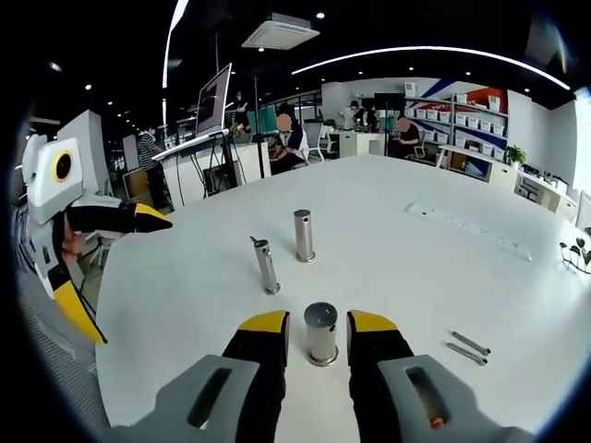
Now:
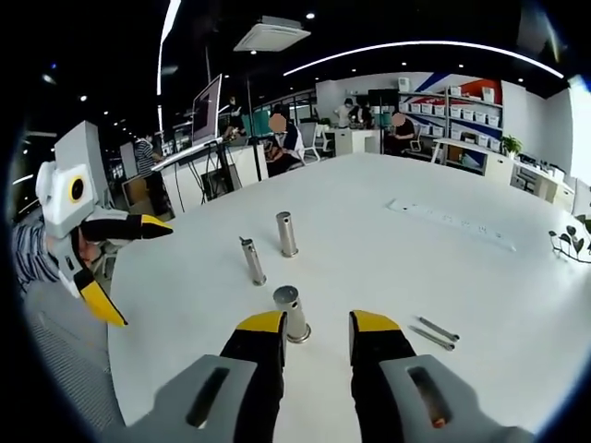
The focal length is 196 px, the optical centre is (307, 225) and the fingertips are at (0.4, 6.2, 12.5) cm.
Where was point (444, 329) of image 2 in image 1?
[476, 344]
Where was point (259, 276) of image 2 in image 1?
[271, 283]
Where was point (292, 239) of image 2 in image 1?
[309, 241]
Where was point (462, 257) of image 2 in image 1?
[483, 266]
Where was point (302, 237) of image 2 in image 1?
[316, 240]
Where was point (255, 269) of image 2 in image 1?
[268, 275]
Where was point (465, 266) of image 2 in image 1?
[488, 275]
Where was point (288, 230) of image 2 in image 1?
[306, 230]
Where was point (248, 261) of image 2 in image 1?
[261, 266]
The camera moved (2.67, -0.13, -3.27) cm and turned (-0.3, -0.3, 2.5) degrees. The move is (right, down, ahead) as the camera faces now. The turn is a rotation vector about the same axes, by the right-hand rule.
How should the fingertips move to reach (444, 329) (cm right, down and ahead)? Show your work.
Match in image 1: (476, 344)
Lens distortion: too large to triangulate
Depth ≈ 14.2 cm
Right of the camera ≈ 14.0 cm
Down from the camera ≈ 10.6 cm
Offset = (right, down, depth) − fingertips = (14.0, 10.6, 14.2) − (0.4, 6.2, 12.5) = (13.6, 4.4, 1.7) cm
Would closing now pinch that exact spot? no
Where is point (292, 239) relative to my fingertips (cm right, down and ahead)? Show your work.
Match in image 1: (309, 241)
Lens distortion: small
Corrected for the turn = (309, 241) rotated by (0.3, 0.3, -2.5) degrees = (311, 240)
Shift in x = 311 − 292 = 19 px
Pixels from centre = 311 − 307 = 4 px
Depth = (focal length × move right − pixels from centre × move ahead) / shift = (196 × 2.67 − 4 × (-3.27)) / 19 = (523.32 − (-13.08)) / 19 = 536.4 / 19 = 28.2 cm
Right of the camera = (x − centre x) × depth / focal length = (292 − 307) × 28.2 / 196 = -2.2 cm
Down from the camera = (y − centre y) × depth / focal length = (239 − 225) × 28.2 / 196 = 2.0 cm
Offset = (right, down, depth) − fingertips = (-2.2, 2.0, 28.2) − (0.4, 6.2, 12.5) = (-2.6, -4.2, 15.7) cm
Would closing now pinch that exact spot? no
